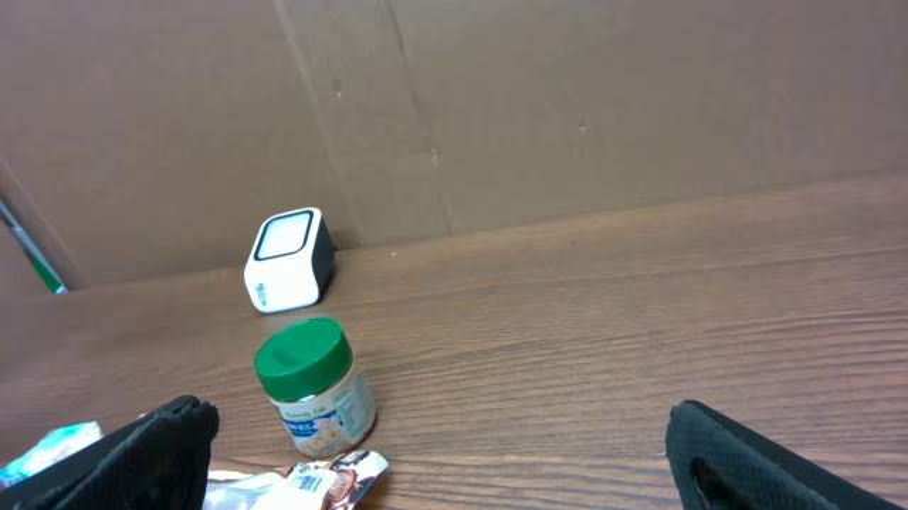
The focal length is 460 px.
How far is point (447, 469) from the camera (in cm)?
30.5
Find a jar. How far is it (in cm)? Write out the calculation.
Location: (314, 383)
Edges: (277, 408), (357, 368)
Apparent size = sqrt((357 - 277)^2 + (408 - 368)^2) = 89 px
Real size ≈ 6.0 cm
Depth = focal length * real size / apparent size = 460 * 6.0 / 89 = 31.0 cm
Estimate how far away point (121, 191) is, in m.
0.766
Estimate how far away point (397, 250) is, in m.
0.657
